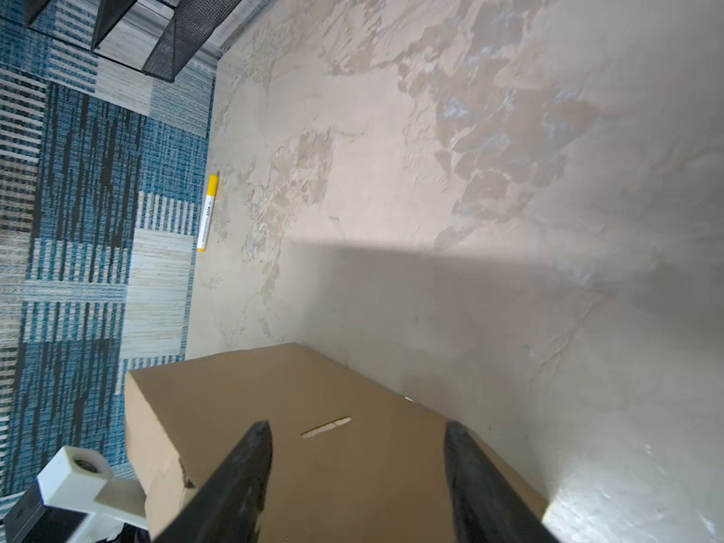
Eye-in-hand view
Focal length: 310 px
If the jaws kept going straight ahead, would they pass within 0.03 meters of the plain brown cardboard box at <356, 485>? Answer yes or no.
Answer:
No
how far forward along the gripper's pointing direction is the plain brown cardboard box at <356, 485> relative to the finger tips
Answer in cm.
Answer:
2.7 centimeters
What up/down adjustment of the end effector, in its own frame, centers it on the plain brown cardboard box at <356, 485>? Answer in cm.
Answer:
Down: 6.8 centimeters
